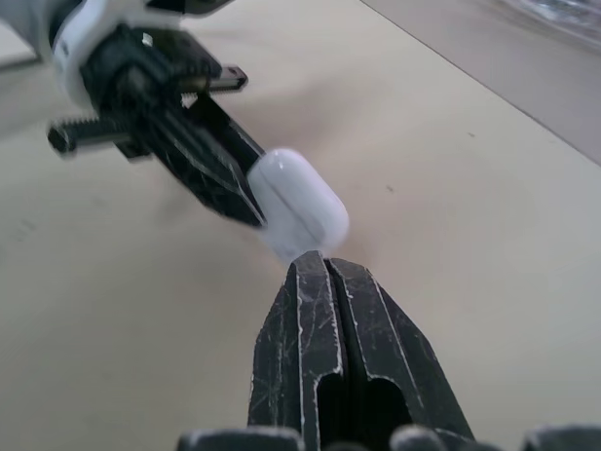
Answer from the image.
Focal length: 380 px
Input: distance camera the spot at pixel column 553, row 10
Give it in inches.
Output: 11.4 inches
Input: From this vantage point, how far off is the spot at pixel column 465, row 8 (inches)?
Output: 12.4 inches
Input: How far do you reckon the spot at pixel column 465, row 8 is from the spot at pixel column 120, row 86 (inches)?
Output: 11.4 inches
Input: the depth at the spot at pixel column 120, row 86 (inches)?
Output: 6.4 inches
